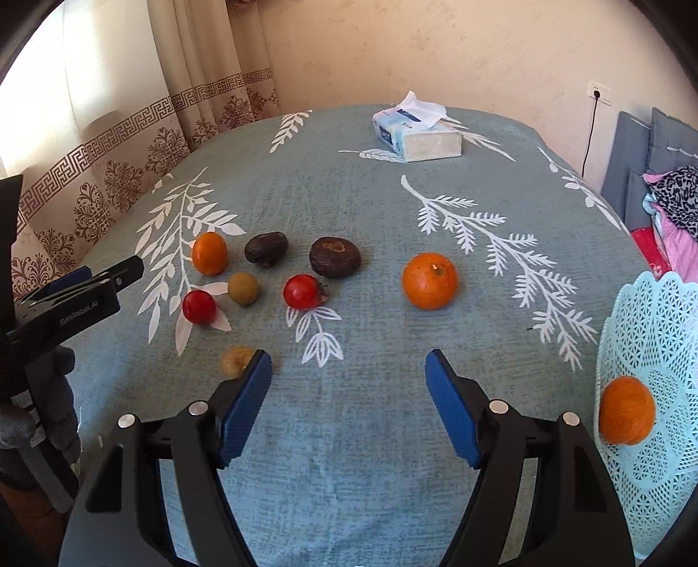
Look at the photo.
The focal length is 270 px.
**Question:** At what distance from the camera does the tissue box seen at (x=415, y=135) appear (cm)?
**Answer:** 30 centimetres.

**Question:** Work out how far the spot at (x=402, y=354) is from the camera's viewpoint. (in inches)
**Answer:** 7 inches.

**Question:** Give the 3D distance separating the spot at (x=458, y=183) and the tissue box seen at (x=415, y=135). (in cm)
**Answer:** 9 centimetres.

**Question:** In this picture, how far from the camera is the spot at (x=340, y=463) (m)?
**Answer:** 0.12 metres.

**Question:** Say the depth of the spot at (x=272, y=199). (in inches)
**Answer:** 12 inches.

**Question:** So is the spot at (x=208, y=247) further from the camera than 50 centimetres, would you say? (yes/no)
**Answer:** No.

